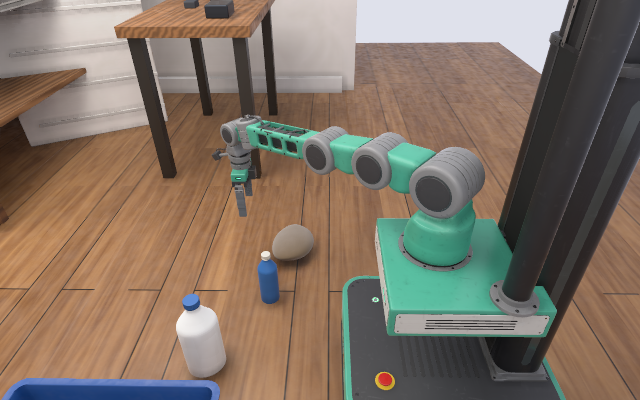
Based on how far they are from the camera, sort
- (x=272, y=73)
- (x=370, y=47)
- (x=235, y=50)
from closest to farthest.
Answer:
1. (x=235, y=50)
2. (x=272, y=73)
3. (x=370, y=47)

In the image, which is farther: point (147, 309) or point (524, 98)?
point (524, 98)

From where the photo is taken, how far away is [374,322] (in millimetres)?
1157

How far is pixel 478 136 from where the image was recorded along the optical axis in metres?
2.697

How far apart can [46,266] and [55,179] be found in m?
0.773

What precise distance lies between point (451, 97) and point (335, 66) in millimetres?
952

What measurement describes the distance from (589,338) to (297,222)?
1214 millimetres

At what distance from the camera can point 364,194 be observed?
84.58 inches

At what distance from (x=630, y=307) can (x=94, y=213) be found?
2.320 meters

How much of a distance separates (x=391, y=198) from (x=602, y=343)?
1050mm

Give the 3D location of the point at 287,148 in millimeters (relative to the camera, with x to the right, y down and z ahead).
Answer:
(-86, -136, 1095)

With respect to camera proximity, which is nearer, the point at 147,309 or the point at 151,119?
the point at 147,309

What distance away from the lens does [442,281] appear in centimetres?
84.4

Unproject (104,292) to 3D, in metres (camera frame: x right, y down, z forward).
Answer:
(-0.832, 0.357, 1.603)

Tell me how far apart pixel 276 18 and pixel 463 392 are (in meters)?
2.904

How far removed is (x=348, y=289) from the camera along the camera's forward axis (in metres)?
1.260

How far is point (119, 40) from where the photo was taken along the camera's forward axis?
100.77 inches

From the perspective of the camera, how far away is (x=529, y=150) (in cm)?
84.7

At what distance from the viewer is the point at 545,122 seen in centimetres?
78.4

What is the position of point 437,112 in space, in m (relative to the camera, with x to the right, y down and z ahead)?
(0.858, -0.639, 3.032)

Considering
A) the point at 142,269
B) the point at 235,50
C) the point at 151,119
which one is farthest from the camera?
the point at 151,119

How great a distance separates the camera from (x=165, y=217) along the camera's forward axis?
6.566ft

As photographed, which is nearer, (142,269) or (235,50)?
(142,269)
